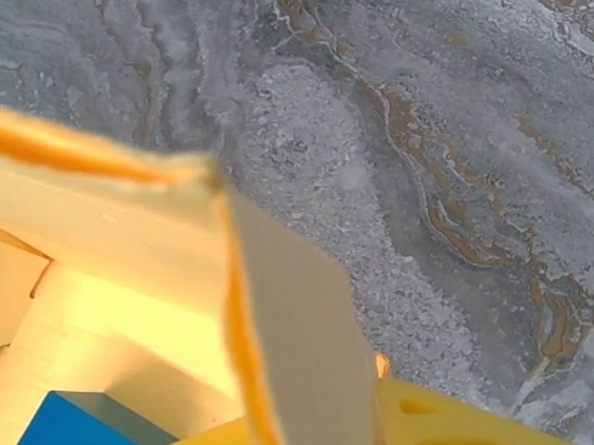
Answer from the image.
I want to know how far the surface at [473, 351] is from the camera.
19.3 cm, roughly.

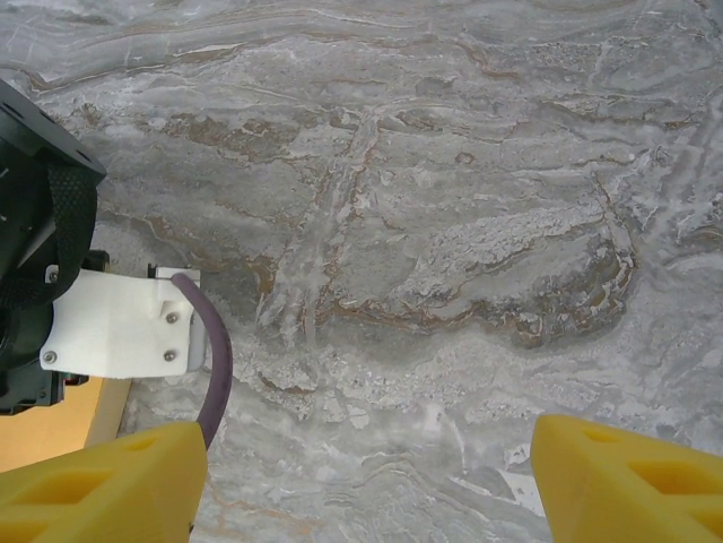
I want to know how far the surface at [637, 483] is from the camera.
6.4 cm, roughly.

